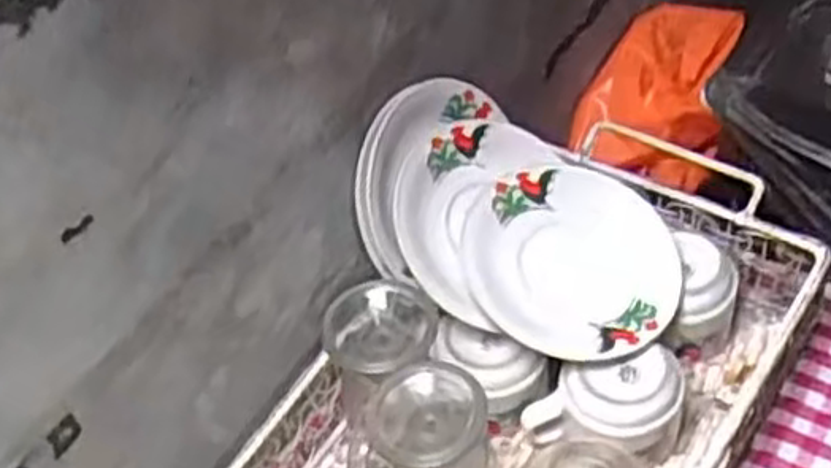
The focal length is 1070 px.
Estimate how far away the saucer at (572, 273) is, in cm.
71.2
